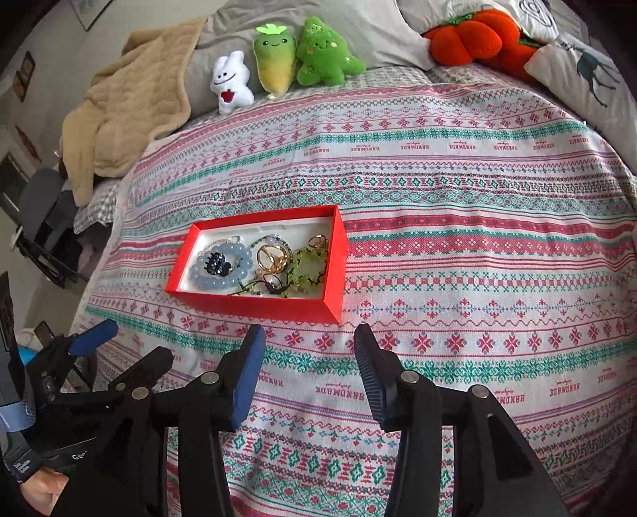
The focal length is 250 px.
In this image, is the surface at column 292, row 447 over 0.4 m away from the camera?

No.

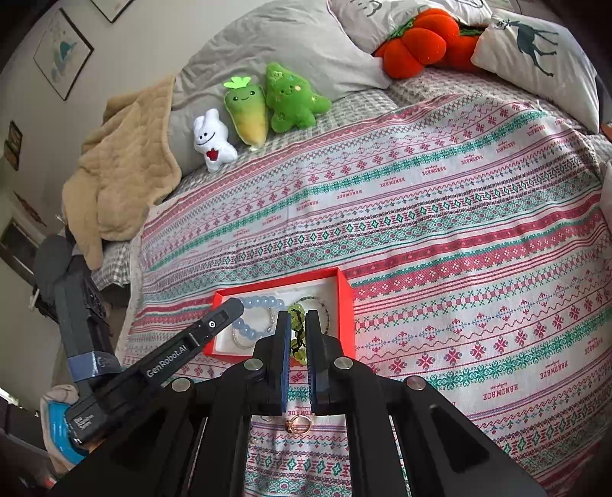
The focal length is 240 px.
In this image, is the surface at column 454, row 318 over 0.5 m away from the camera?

No.

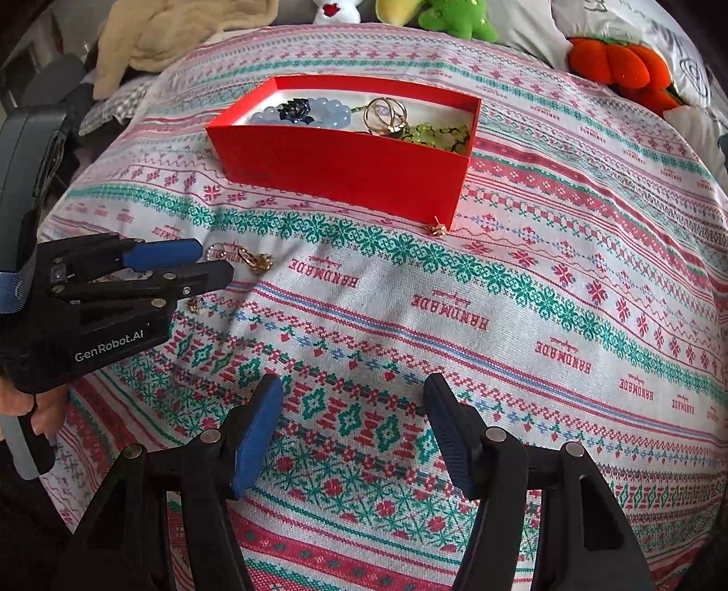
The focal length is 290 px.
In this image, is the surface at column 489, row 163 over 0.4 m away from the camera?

No.

